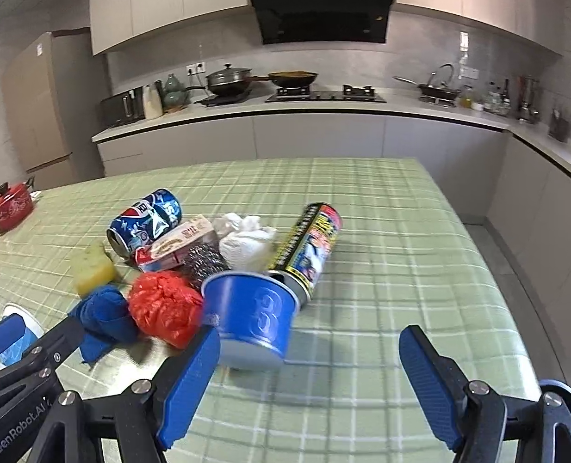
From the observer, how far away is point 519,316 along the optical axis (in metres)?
1.058

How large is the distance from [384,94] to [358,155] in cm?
57.5

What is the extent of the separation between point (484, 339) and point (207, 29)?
2.310m

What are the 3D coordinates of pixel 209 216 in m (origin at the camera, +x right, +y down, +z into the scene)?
(-0.116, -0.024, 0.423)

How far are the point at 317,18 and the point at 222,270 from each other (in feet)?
6.101

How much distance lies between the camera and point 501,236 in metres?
1.471

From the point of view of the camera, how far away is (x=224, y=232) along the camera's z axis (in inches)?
12.46

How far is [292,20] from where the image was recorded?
1483 millimetres

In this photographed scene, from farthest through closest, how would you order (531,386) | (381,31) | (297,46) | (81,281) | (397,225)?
(297,46), (381,31), (397,225), (81,281), (531,386)

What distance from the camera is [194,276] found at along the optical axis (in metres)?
0.271

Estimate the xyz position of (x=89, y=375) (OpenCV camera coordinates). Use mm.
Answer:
(-200, 136, 205)

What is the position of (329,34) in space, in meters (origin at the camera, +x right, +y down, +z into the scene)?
(0.263, -1.339, 1.572)

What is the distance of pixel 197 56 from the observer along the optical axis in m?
1.804

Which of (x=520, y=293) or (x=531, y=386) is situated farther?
(x=520, y=293)

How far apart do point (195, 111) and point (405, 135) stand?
1.276m

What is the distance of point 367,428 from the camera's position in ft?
0.534

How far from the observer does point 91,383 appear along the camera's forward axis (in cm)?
19.9

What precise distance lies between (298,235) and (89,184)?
68.0cm

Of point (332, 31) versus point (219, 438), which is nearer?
point (219, 438)

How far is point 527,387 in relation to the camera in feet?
0.499

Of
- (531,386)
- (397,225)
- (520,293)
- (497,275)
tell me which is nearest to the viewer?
(531,386)

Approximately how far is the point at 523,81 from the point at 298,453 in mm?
2514

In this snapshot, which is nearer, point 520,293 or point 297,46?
point 520,293
